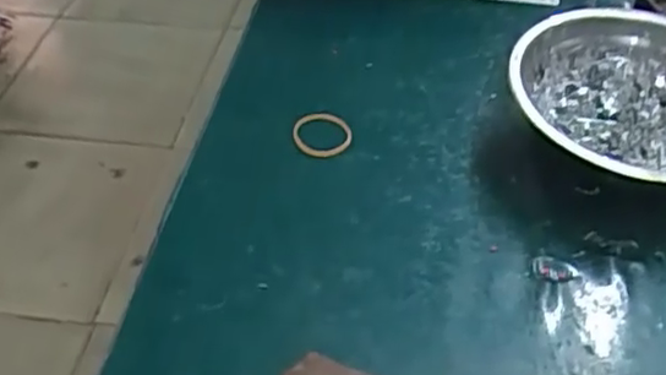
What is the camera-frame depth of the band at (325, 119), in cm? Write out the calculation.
Opposite edges: (291, 135), (352, 135)
Physical size parallel to the image plane ≈ 3.2 cm
Size in pixels = 352 - 291 = 61 px
Focal length ≈ 740 px
Distance from the camera = focal length * physical size / size in pixels = 740 * 3.2 / 61 = 38.8 cm
